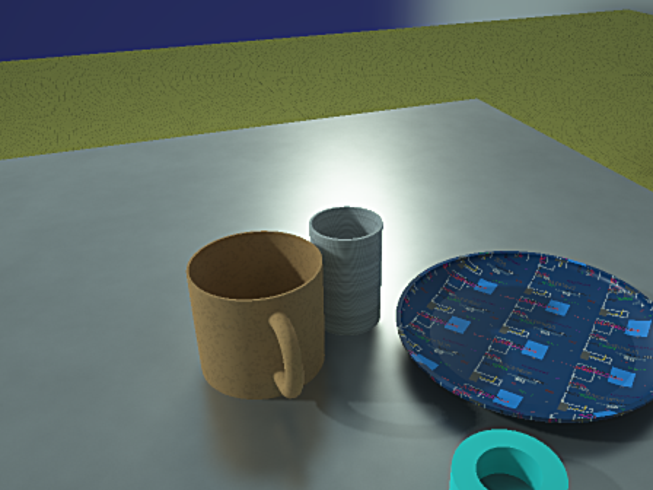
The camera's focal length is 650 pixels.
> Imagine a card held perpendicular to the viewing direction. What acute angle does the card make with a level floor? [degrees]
Roughly 60 degrees
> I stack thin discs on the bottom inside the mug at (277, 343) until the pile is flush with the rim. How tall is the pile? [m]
Roughly 0.07 m
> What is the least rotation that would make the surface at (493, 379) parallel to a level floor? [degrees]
Roughly 0 degrees
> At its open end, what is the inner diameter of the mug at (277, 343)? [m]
Roughly 0.08 m
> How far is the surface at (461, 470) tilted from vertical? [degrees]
Roughly 89 degrees
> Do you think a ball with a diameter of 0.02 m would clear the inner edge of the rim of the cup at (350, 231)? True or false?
True
